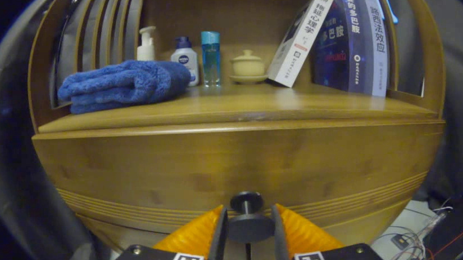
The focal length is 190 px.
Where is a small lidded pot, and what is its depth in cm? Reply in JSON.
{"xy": [247, 65], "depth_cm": 33.5}
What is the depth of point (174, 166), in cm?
13.1
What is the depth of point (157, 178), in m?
0.134
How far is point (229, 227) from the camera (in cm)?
11.5
